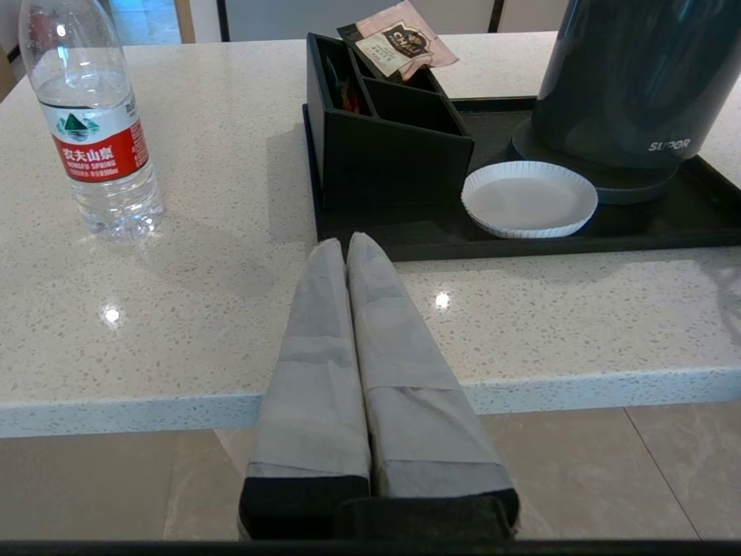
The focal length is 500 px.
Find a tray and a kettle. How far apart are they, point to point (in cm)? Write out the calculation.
Tray: at (576, 243), depth ≈ 36.9 cm
Kettle: at (637, 77), depth ≈ 36.1 cm
Gap in the image plane ≈ 12.6 cm
Depth gap = 36.9 - 36.1 = 0.8 cm
Distance = sqrt(gap in the image plane^2 + depth gap^2) = sqrt(12.6^2 + 0.8^2) = 12.6 cm
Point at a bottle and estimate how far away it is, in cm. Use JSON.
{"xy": [93, 131], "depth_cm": 30.0}
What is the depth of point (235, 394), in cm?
30.2
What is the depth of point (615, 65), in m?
0.365
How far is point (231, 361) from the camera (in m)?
0.320
